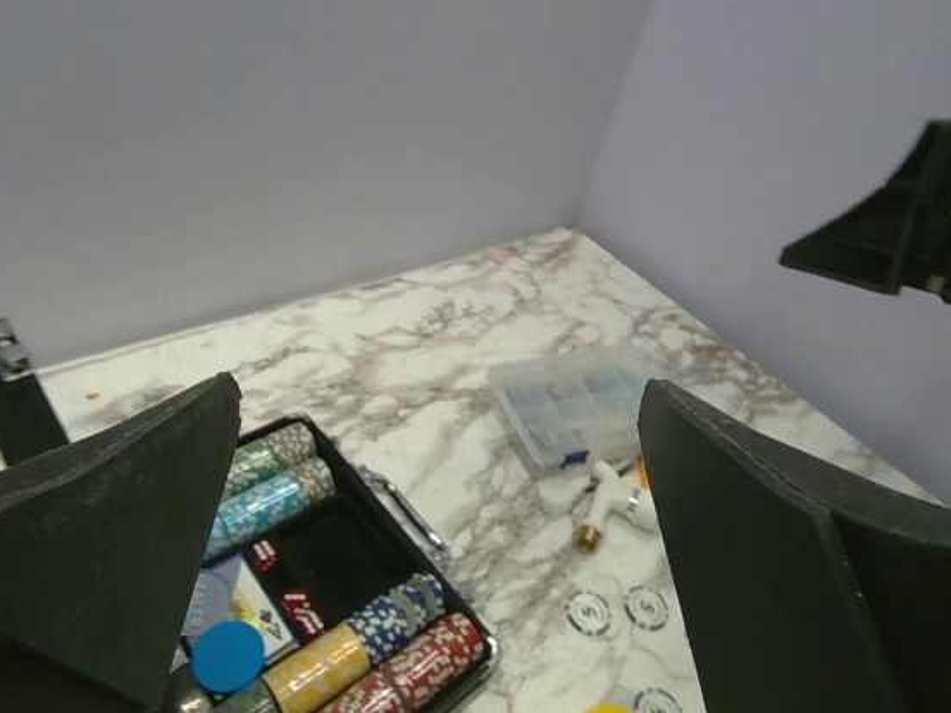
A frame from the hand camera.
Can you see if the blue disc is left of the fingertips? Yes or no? yes
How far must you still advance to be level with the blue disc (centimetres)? 3.3
